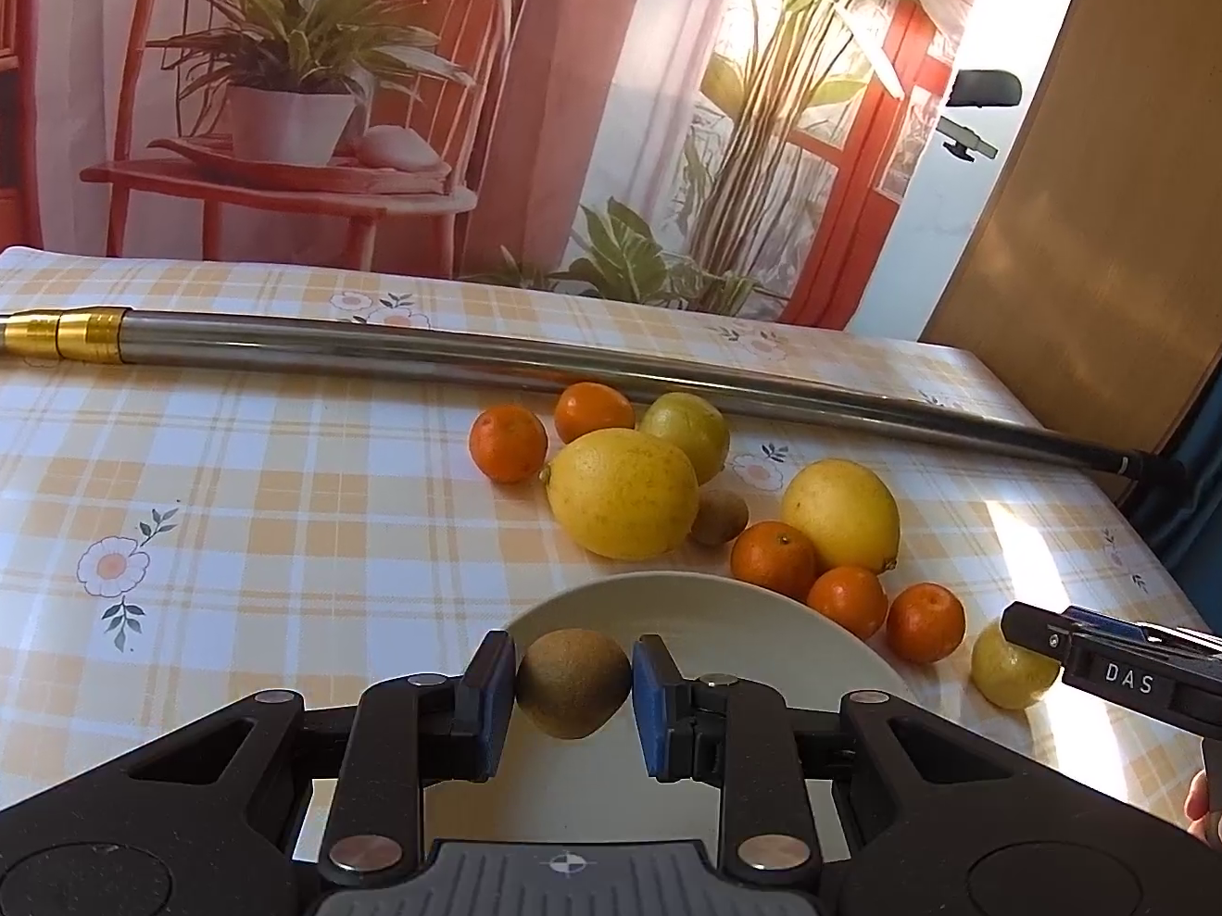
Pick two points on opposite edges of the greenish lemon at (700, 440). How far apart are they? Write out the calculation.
Real span ≈ 4.6 cm
Endpoints: (656, 400), (726, 463)
Apparent span = √((726 - 656)² + (463 - 400)²) = 94 px
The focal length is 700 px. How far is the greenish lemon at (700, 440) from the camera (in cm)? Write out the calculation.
Distance = focal length · real span / apparent span = 700 · 4.6 / 94 = 34.3 cm
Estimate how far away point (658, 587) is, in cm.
25.8
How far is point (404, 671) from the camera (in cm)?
23.4
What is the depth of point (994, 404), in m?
0.557
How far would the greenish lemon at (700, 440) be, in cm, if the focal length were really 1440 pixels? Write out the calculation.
Distance = focal length · real span / apparent span = 1440 · 4.6 / 94 = 70.5 cm
